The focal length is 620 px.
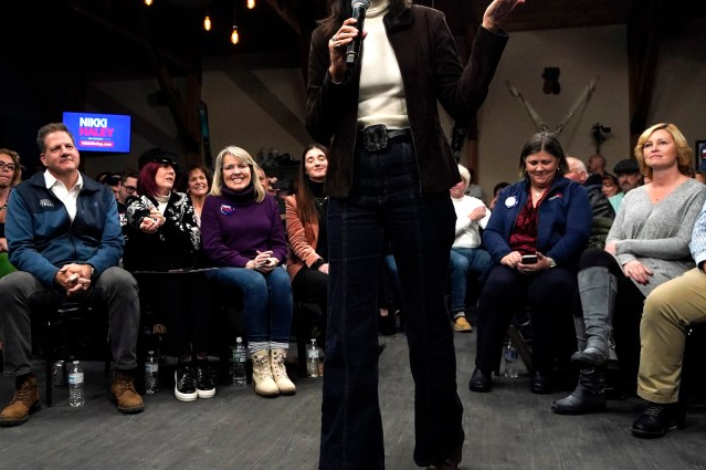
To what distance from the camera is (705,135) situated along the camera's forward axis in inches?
335

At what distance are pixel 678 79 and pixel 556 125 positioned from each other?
5.89ft

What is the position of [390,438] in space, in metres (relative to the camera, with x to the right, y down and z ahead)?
(0.13, 0.70, 2.18)

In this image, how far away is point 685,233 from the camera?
254cm

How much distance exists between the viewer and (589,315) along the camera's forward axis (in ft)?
8.39

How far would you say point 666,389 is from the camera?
2.20 m

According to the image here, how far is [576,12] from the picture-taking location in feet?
28.4

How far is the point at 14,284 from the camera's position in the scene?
8.71 feet

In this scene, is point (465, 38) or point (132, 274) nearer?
point (132, 274)

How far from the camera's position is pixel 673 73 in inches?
340

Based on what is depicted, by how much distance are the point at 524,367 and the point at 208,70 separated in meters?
8.66

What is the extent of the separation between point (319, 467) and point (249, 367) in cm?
170

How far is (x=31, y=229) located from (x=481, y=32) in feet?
7.37

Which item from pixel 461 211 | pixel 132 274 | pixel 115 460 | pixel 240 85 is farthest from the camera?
pixel 240 85

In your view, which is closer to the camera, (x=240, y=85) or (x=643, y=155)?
(x=643, y=155)

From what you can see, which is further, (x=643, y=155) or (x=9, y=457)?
(x=643, y=155)

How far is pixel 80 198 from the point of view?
2.93 metres

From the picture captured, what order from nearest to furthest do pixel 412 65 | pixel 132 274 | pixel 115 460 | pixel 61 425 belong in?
pixel 412 65 < pixel 115 460 < pixel 61 425 < pixel 132 274

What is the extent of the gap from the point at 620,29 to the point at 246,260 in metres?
7.91

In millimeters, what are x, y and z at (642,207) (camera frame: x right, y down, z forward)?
(1274, -121, 2691)

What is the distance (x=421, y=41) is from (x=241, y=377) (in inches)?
79.9

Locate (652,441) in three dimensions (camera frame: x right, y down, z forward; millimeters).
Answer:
(1018, 702, 2099)

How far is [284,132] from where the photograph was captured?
33.2 ft
